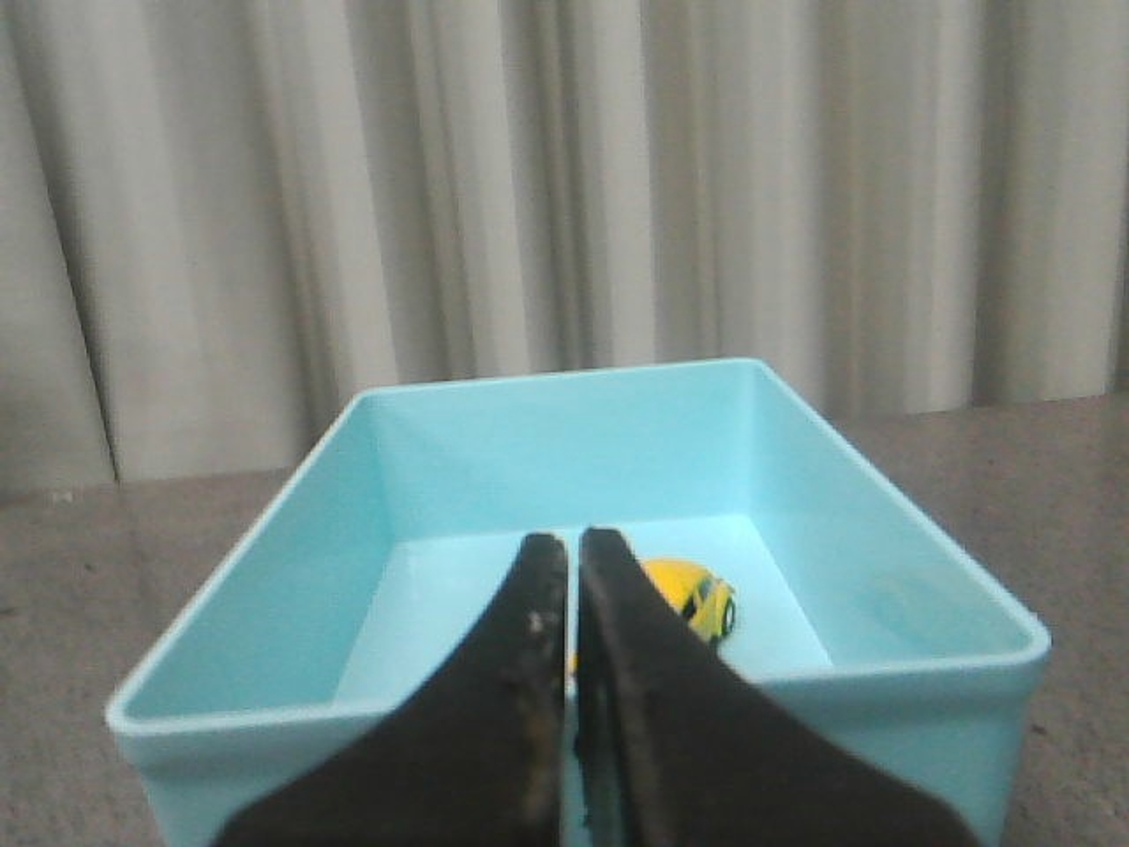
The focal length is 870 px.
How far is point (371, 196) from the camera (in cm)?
64.2
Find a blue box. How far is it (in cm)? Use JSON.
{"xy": [875, 630], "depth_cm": 33.1}
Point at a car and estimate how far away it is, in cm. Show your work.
Pixel: (695, 592)
Edge pixels: (666, 558), (732, 629)
Size in the image = sqrt((732 - 666)**2 + (629 - 558)**2) = 97 px
Actual size ~ 4.6 cm
Distance = focal length * actual size / size in the image = 870 * 4.6 / 97 = 41.3 cm
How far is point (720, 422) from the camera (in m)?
0.52
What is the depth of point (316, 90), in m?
0.64
